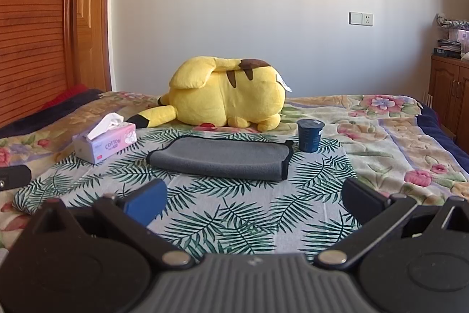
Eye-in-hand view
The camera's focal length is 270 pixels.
I'm curious how wide the dark plastic cup is. In cm, please. Digits only. Answer: 5.3
The cardboard tissue box — depth? In cm, please. Digits only. Answer: 54.1
Can you estimate how long the dark plastic cup is? In cm, please. Digits only. Answer: 8.1
distance camera the fuzzy yellow plush toy
In cm, please. Digits only. Answer: 82.5
If I'm looking through this camera, how far away is the dark plastic cup? In cm, please. Digits only. Answer: 60.7
